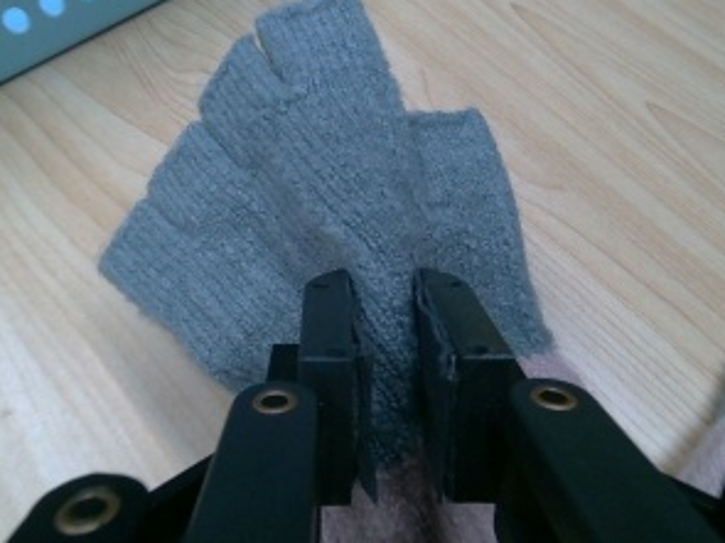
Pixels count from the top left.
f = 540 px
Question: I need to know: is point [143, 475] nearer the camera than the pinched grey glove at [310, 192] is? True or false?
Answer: false

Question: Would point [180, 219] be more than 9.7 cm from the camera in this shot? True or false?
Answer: true

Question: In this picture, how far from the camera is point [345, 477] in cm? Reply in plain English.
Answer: 7.6 cm from the camera.

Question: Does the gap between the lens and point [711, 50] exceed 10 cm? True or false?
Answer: true

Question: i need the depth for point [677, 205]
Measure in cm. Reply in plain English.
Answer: Its depth is about 20.3 cm.

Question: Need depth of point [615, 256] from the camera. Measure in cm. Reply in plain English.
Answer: About 19.2 cm.

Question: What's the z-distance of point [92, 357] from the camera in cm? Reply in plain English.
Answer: About 16.4 cm.

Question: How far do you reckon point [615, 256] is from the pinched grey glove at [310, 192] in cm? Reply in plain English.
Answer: Somewhere around 12.5 cm.

